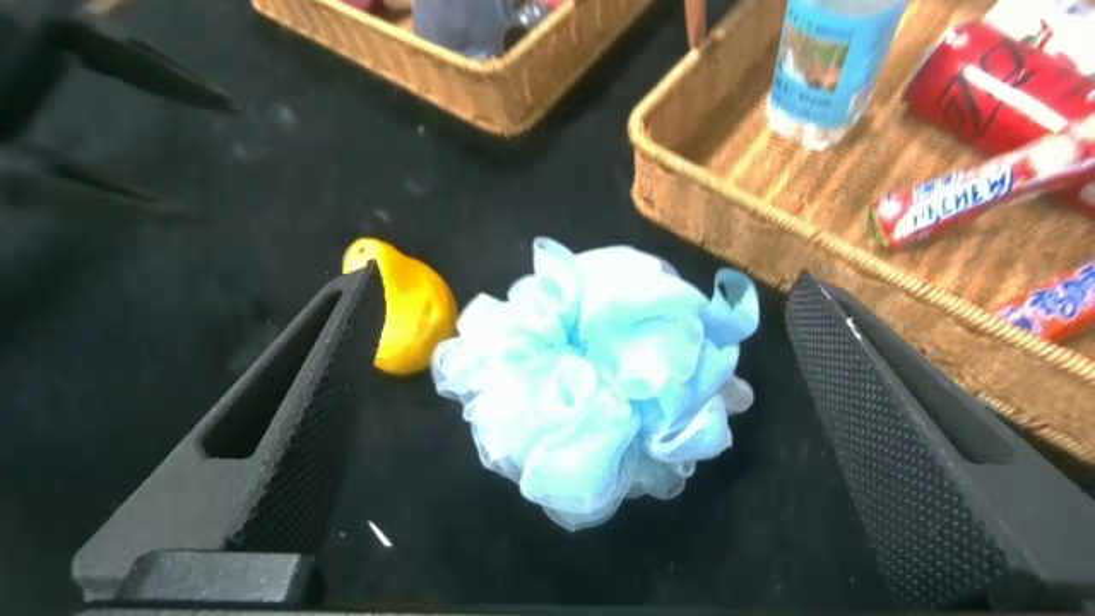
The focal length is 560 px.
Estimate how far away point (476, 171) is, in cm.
43.9
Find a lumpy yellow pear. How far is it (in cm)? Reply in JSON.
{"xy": [420, 322], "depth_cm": 33.1}
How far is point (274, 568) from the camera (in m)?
0.06
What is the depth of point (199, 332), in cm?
41.2
